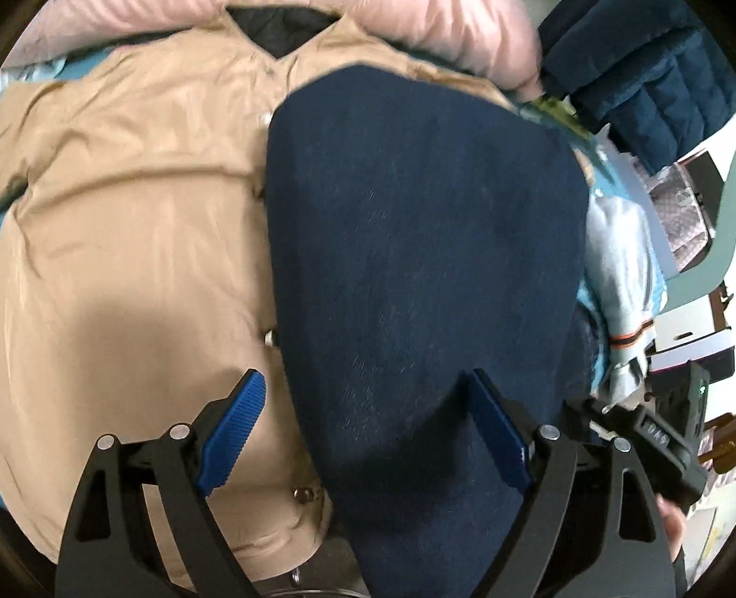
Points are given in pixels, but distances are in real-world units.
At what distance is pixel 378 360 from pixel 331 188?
77mm

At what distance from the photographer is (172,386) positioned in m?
0.109

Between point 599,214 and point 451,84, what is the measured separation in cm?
25.9

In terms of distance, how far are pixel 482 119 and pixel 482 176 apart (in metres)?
0.049

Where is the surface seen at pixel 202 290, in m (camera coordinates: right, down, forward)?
(-0.083, -0.004, 0.128)

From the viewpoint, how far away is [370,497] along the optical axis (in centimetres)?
10.2

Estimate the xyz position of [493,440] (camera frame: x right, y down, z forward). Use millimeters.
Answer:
(44, 49, 85)

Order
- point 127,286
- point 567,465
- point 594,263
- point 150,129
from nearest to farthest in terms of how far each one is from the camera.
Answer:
point 567,465, point 127,286, point 150,129, point 594,263

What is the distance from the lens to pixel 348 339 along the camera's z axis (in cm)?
11.2

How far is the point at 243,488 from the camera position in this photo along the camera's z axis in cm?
10.6

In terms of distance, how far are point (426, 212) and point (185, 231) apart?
0.127 metres

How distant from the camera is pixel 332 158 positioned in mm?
125

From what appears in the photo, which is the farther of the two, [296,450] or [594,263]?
[594,263]

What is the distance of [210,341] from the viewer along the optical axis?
12.3cm

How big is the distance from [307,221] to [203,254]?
6.3 centimetres

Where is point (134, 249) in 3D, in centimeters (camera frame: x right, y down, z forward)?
(-12.6, -2.7, 11.6)

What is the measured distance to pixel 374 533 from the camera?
98 mm

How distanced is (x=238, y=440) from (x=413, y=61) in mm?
457

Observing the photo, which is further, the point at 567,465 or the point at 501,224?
the point at 501,224

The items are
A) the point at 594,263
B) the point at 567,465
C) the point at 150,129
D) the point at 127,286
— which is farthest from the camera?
the point at 594,263

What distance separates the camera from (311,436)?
0.357 feet

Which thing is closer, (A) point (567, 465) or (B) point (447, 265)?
(A) point (567, 465)

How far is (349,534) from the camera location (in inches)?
3.92
